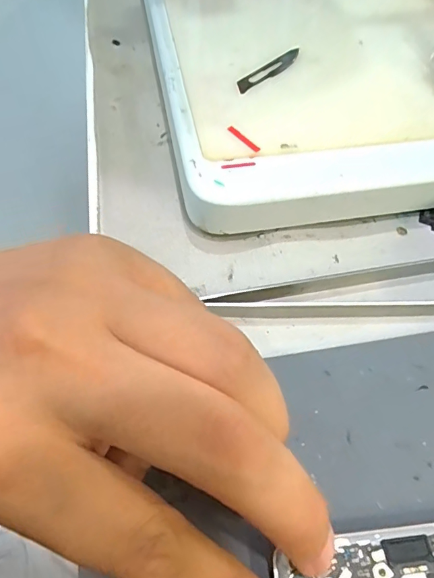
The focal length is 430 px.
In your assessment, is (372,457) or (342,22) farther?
(342,22)

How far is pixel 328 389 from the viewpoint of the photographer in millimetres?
144

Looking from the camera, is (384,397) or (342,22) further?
(342,22)

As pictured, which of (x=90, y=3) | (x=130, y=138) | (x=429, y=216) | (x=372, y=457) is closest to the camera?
(x=372, y=457)

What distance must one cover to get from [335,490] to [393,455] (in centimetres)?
2.2

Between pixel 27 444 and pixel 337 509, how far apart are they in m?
0.088

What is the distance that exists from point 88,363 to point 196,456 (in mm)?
29

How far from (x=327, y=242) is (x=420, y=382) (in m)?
0.068

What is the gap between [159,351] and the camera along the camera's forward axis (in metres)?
0.093

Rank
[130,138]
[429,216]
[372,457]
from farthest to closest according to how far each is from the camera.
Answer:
[130,138] → [429,216] → [372,457]

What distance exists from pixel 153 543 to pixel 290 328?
3.57 inches

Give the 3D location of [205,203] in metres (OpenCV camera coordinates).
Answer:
(-0.004, -0.033, 0.165)

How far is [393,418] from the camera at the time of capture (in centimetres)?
13.9

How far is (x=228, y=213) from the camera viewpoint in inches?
6.59

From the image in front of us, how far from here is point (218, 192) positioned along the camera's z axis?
16.6 cm

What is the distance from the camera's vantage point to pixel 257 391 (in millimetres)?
95

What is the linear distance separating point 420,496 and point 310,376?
46 mm

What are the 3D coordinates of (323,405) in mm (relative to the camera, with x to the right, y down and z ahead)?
(35, 38, 141)

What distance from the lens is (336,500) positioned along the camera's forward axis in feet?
0.409

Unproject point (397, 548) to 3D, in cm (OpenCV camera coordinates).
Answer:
(4.8, 6.9, 11.4)

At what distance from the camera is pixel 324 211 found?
6.99 inches

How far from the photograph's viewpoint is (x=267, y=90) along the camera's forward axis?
0.197 metres

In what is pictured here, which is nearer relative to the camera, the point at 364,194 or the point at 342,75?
the point at 364,194
